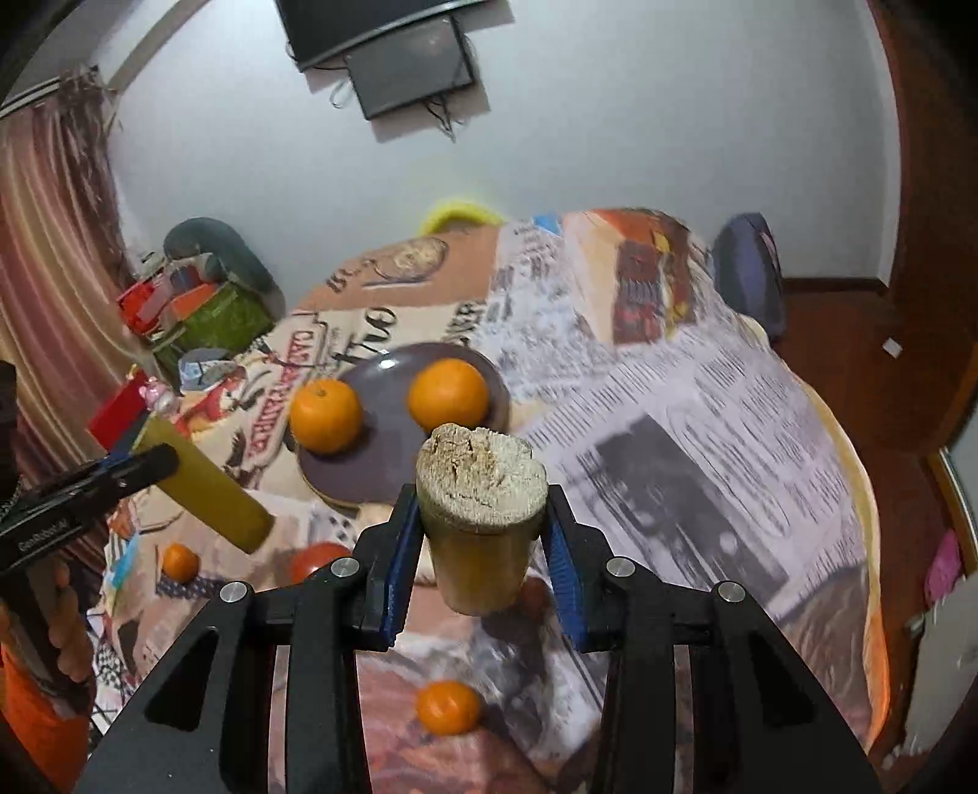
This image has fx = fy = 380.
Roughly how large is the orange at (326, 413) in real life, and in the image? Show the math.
Actual size ≈ 6.5 cm
Edge pixels: (326, 378), (326, 454)
Size in the image = 454 - 378 = 76 px
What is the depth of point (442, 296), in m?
0.531
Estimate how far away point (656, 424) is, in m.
0.263
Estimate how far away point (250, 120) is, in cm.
97.0
